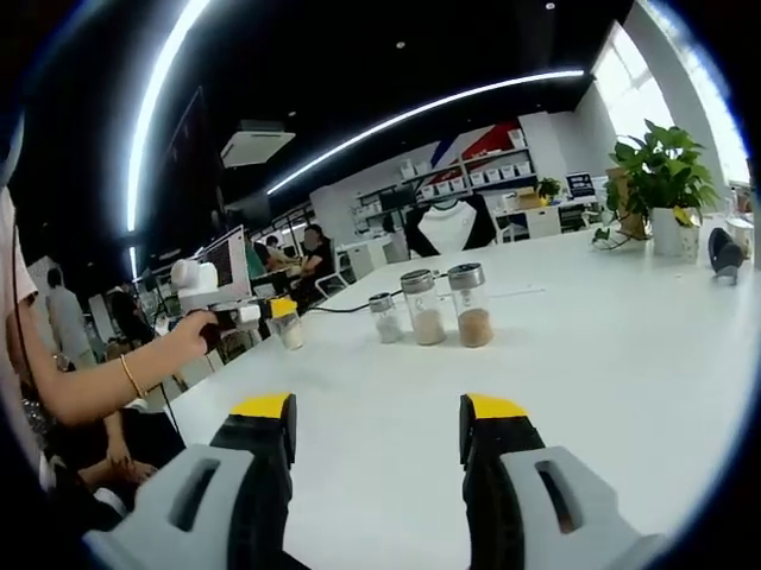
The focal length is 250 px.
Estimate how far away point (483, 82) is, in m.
2.667
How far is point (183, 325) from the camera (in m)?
0.264
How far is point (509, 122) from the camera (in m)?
3.713
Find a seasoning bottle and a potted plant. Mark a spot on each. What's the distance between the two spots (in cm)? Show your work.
Seasoning bottle: pixel (419, 287), depth ≈ 39.0 cm
Potted plant: pixel (548, 189), depth ≈ 230.4 cm
Gap across the image ≈ 227.4 cm
Depth gap = 230.4 − 39.0 = 191.4 cm
Distance = √(gap across the image² + depth gap²) = √(227.4² + 191.4²) = 297.2 cm
